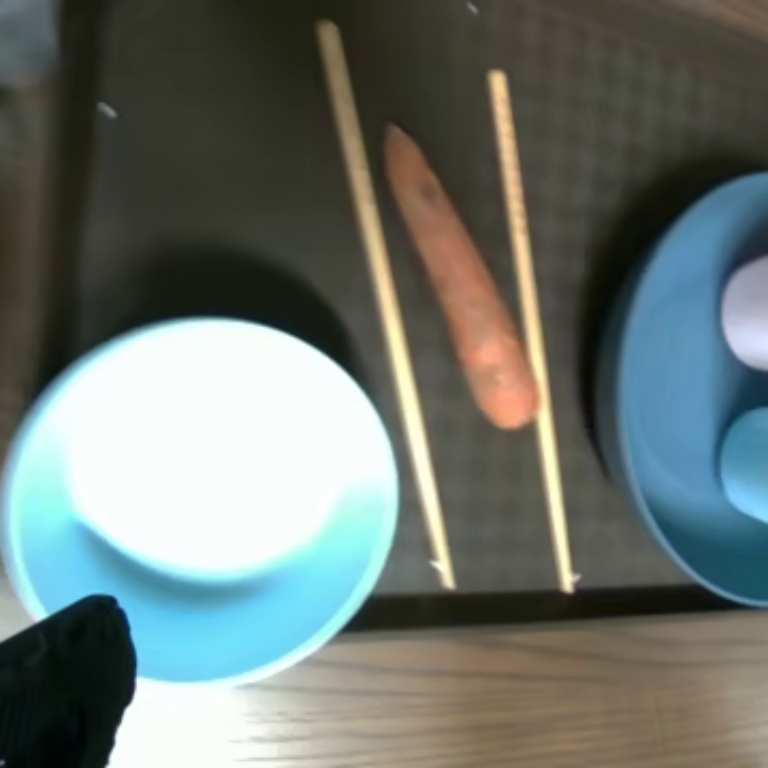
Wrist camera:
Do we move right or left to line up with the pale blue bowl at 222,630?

Left

